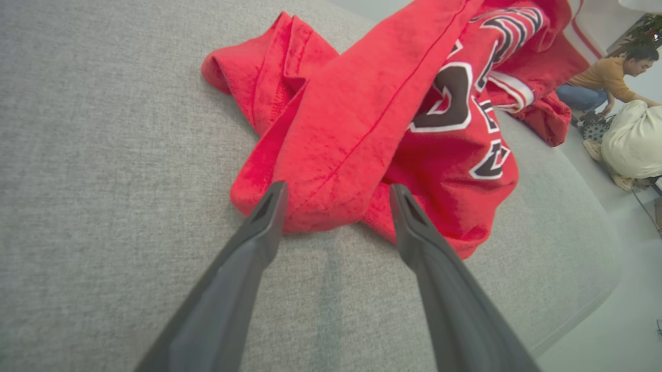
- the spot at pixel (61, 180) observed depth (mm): 95
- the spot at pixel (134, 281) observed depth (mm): 92
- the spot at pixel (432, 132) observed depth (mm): 130
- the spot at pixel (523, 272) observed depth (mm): 207
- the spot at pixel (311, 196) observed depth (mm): 105
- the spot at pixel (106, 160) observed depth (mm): 106
